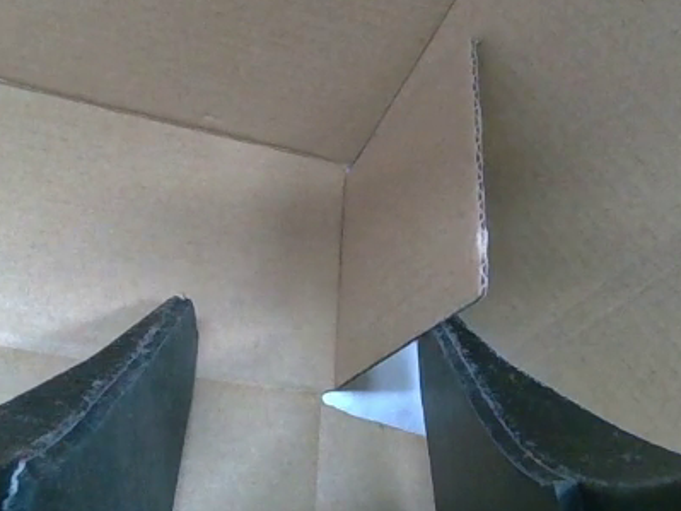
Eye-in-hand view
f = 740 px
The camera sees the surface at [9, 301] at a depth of 14.7 centimetres.
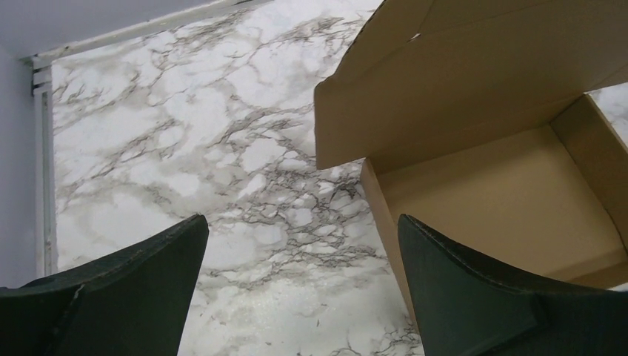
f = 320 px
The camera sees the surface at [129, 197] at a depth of 39.6 centimetres.
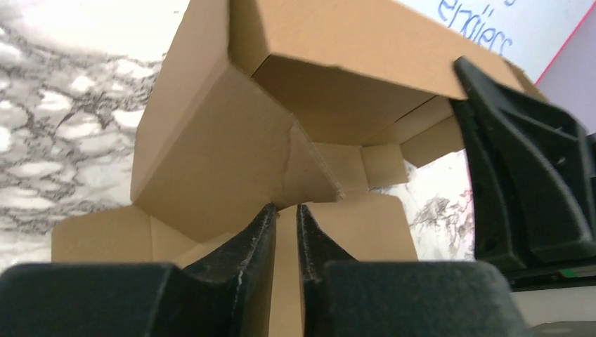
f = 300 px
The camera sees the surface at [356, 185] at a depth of 37.4 centimetres.
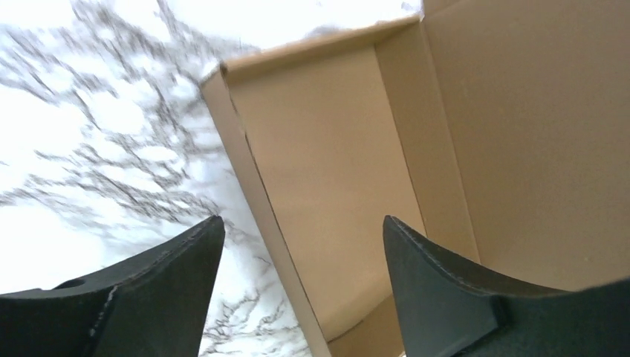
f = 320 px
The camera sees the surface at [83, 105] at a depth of 20.1 centimetres.
